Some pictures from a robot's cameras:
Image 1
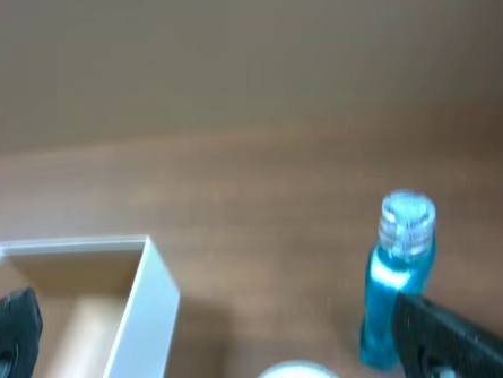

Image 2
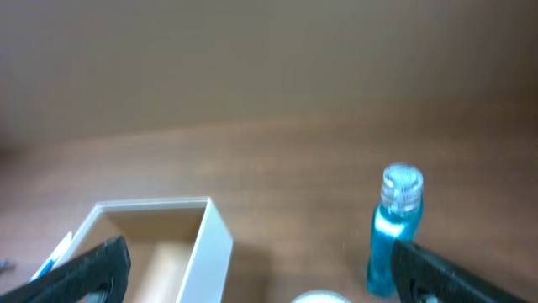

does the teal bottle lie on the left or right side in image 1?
right
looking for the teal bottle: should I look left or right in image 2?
right
